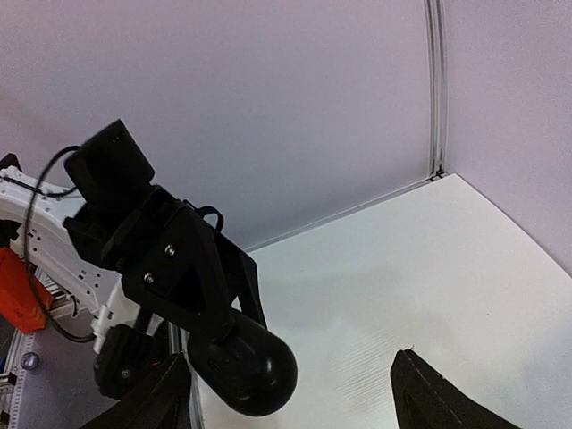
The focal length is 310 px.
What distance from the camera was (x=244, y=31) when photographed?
46.5 cm

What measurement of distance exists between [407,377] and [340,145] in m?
0.611

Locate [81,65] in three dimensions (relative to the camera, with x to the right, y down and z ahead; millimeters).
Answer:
(-358, -258, 404)

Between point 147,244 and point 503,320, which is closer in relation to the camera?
point 147,244

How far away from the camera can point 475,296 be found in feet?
1.456

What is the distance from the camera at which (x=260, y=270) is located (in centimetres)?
61.8

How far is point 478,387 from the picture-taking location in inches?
13.02

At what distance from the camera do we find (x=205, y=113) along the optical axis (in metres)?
0.530

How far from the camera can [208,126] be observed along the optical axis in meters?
0.547

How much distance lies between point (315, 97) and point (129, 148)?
43.9 centimetres

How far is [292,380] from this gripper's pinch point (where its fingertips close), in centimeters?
2.8

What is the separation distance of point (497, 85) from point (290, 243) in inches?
21.38

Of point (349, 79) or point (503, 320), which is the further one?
point (349, 79)

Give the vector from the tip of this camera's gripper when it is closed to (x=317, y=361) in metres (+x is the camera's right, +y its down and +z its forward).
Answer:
(0.047, 0.180, 0.347)

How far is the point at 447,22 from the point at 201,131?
564mm

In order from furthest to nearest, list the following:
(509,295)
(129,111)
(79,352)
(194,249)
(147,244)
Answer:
(79,352) > (129,111) > (509,295) > (147,244) > (194,249)

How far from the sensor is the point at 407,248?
1.856 ft

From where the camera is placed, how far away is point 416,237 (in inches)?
22.88

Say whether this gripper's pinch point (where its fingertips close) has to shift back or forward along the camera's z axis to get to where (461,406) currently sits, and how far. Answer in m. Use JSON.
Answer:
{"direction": "back", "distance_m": 0.038}

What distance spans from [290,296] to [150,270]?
1.361 feet

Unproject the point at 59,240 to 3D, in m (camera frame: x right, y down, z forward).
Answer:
(-0.300, 0.036, 0.323)

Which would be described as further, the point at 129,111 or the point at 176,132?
the point at 176,132

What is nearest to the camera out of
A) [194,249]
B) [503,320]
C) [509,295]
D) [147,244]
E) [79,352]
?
[194,249]

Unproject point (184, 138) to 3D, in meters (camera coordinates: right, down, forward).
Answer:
(-0.195, -0.144, 0.545)

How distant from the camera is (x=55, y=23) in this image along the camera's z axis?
344 mm

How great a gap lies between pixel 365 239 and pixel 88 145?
0.533 m

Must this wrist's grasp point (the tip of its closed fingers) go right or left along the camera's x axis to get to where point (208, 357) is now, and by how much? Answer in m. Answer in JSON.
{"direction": "left", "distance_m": 0.036}
